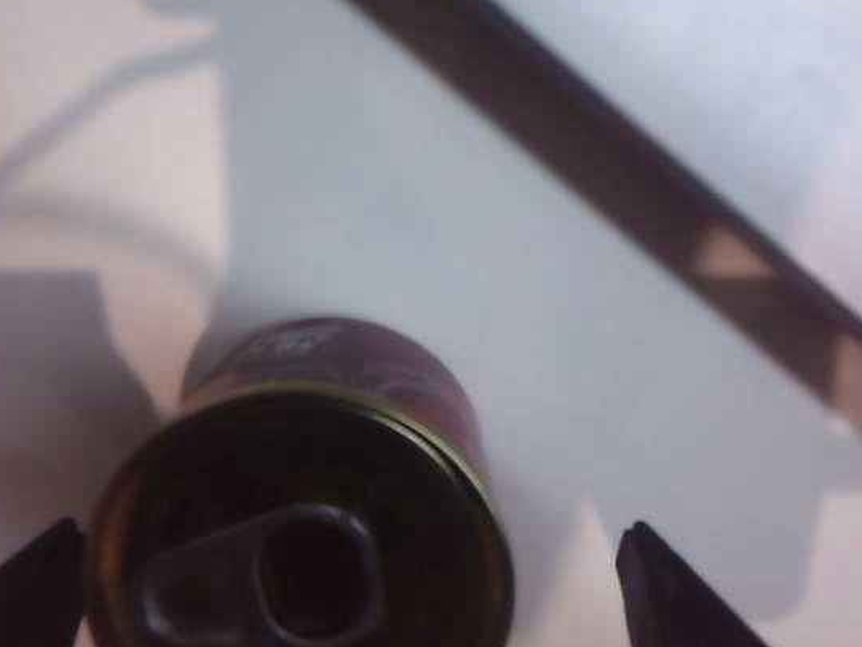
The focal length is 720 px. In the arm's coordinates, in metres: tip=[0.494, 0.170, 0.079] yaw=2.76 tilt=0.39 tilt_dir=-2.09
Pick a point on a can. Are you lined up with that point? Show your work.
Can: pixel (310, 508)
Going straight down, the gripper lands at: (356, 548)
Offset right in the picture ≈ -0.006 m
Offset up in the picture ≈ 0.005 m
Picture right, in the arm's axes = (cos(yaw), sin(yaw)) = (cos(2.76), sin(2.76)) = (-0.928, 0.372)
Picture up, in the arm's axes = (-sin(yaw), cos(yaw)) = (-0.372, -0.928)
Move = offset right × picture right + offset up × picture up = -0.006 × (-0.928, 0.372) + 0.005 × (-0.372, -0.928) = (0.004, -0.007) m
New position = tip + move = (0.494, 0.170) + (0.004, -0.007) = (0.498, 0.163) m
Distance to move = √(0.004² + (-0.007)²) = 0.008 m
Lined up (within 0.02 m)? 0.008 < 0.02, so yes
